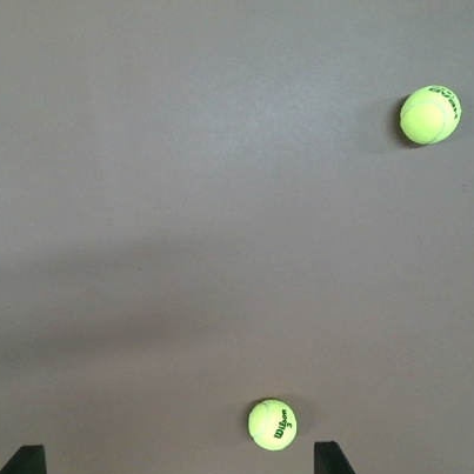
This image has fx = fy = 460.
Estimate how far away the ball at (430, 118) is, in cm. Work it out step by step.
Real size ≈ 6.6 cm
Edges: (430, 86), (430, 144)
Apparent size = 144 − 86 = 58 px
Depth = focal length × real size ÷ apparent size = 460 × 6.6 ÷ 58 = 52.3 cm
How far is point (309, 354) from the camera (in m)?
0.658
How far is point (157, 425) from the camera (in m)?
0.686
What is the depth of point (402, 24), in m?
0.549
